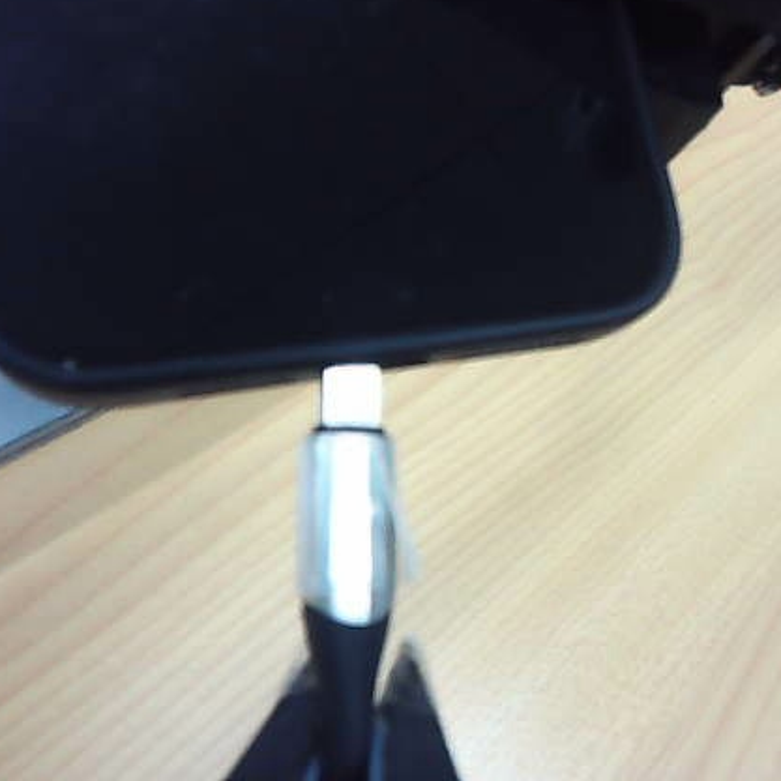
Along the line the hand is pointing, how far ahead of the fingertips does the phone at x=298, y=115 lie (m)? approximately 0.03 metres
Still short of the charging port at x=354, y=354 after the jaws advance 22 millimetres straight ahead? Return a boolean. false
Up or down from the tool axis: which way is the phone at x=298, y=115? up
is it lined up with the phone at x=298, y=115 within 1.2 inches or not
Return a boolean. false
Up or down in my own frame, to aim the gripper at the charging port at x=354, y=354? up
